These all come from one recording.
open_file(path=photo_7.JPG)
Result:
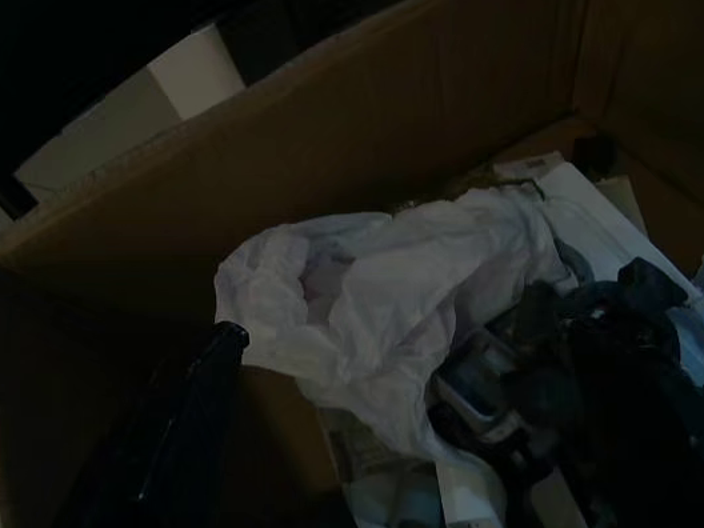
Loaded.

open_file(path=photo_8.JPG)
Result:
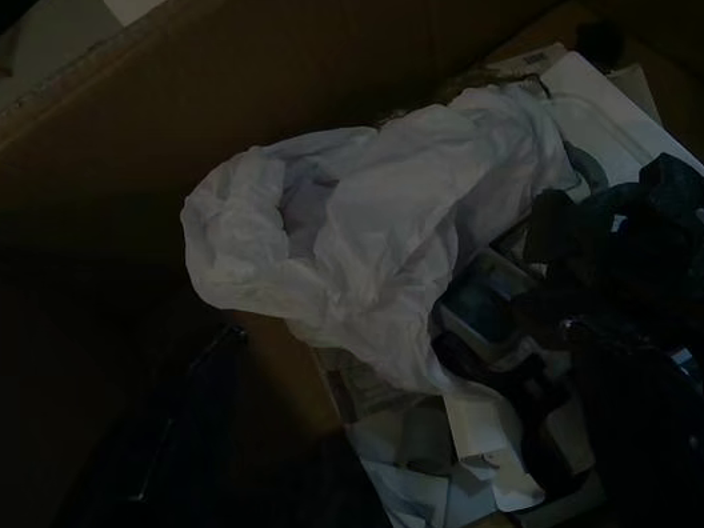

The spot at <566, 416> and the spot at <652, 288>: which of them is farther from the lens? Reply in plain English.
The spot at <566, 416> is farther.
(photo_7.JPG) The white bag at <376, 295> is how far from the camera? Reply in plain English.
I'd say 30.2cm.
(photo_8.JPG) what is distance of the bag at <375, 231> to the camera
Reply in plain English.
The depth is 25.7cm.
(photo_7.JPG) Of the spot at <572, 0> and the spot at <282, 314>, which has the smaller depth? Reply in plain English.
The spot at <282, 314> is nearer.
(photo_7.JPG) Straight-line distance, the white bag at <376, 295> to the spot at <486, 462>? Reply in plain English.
Around 12.4cm.
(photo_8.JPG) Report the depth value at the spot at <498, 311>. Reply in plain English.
I'd say 29.5cm.
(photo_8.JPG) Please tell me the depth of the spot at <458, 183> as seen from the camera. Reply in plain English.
Roughly 25.8cm.
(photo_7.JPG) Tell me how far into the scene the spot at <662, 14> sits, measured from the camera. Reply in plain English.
It's roughly 36.0cm from the lens.
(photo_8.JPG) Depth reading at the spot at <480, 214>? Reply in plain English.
The spot at <480, 214> sits about 28.7cm away.
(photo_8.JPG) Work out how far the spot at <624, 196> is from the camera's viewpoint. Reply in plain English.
I'd say 26.1cm.
